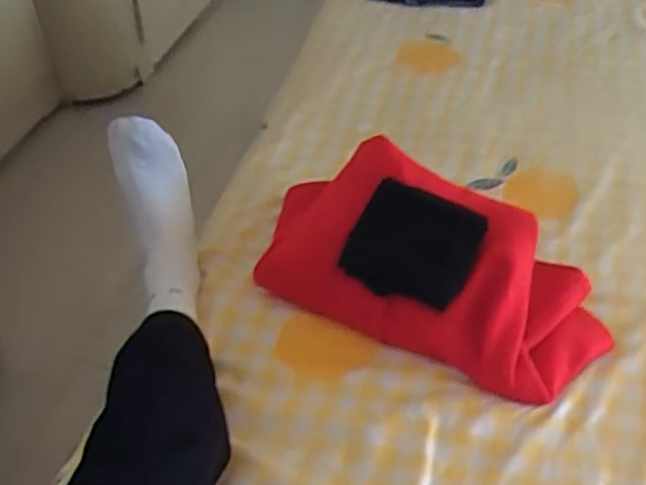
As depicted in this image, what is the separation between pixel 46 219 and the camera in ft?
4.46

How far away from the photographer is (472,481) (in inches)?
24.33

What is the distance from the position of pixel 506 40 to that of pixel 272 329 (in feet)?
2.37

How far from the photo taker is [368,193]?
2.387 feet

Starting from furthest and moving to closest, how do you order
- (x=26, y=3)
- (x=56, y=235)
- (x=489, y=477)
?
1. (x=26, y=3)
2. (x=56, y=235)
3. (x=489, y=477)

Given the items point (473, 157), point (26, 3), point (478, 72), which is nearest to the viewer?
point (473, 157)

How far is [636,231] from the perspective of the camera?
839mm

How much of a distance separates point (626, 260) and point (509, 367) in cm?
25.0

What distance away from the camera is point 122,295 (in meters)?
1.24

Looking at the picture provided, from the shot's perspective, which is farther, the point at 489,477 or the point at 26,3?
the point at 26,3

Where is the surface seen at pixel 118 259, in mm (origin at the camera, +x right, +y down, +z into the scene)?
(-381, 31, 1265)

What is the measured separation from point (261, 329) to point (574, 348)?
0.33 metres

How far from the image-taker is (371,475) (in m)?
0.63

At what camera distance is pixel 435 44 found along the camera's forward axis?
1118 mm

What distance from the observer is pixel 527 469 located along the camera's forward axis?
624mm

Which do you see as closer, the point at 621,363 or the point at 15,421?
the point at 621,363

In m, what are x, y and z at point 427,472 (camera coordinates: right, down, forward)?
(0.095, 0.209, 0.620)

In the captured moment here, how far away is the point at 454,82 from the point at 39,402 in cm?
87.7

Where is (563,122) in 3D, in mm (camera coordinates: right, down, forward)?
(362, -180, 1021)

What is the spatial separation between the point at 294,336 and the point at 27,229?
846 millimetres

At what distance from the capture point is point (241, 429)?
0.67m

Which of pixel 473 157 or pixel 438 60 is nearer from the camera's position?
pixel 473 157

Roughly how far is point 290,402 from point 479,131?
516 mm
